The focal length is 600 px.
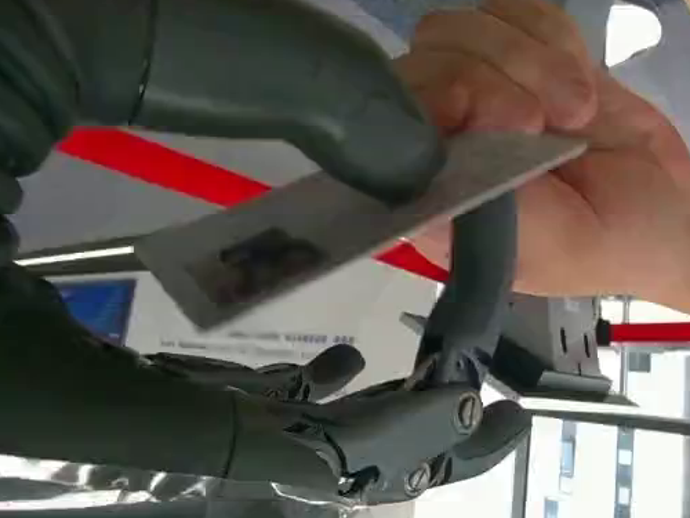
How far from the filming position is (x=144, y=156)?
2.370 feet

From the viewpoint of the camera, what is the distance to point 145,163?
725 millimetres

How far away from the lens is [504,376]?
99.5cm

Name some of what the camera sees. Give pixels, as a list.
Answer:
- card (338, 224)

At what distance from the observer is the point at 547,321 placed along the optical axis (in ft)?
3.524

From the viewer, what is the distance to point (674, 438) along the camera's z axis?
123.30 inches

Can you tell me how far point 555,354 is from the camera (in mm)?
1055

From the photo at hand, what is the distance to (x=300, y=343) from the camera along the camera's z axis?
367.2cm
